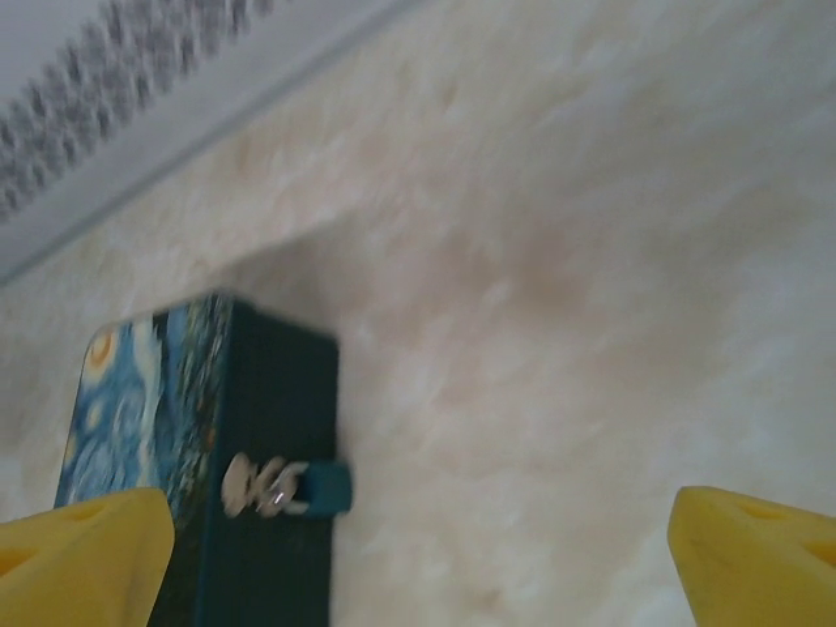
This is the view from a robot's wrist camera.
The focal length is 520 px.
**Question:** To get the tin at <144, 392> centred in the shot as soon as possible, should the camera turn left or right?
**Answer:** left

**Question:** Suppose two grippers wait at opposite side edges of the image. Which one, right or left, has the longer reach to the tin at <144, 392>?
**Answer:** right

